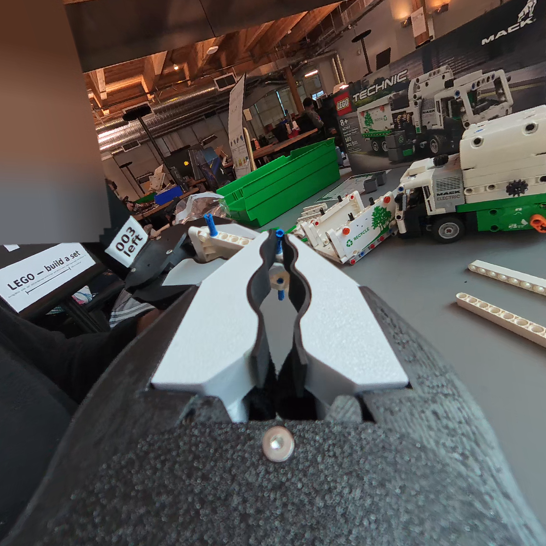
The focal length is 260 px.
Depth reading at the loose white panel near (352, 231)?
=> 0.30 meters
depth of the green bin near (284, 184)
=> 0.60 meters
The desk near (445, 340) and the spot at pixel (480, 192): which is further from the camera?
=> The spot at pixel (480, 192)
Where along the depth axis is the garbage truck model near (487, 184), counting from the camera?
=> 0.22 meters
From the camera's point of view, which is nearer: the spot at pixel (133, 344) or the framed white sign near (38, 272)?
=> The spot at pixel (133, 344)
